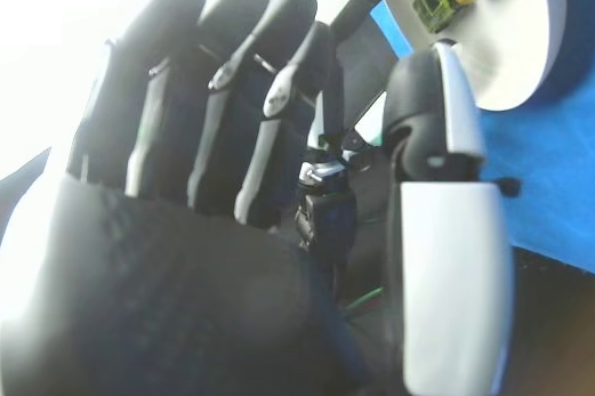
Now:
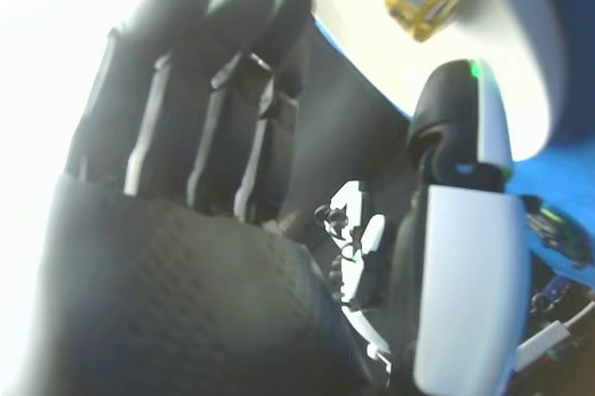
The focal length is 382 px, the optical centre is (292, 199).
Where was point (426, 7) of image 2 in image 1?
out of view
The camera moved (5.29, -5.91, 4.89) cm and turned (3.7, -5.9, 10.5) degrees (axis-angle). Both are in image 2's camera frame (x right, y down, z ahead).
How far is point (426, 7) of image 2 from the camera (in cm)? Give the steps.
Same point in image 1: out of view, so can't triangulate
Depth ≈ 20.1 cm
